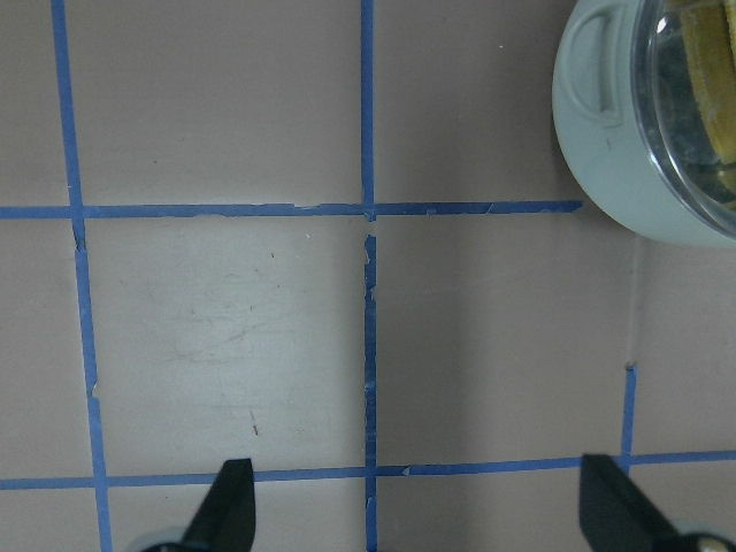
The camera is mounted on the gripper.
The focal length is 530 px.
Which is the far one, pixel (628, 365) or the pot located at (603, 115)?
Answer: pixel (628, 365)
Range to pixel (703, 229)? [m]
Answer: 0.340
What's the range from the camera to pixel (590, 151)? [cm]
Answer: 37.5
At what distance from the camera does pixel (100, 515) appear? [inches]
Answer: 18.7
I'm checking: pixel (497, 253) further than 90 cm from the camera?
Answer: no
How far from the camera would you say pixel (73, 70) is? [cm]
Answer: 41.3
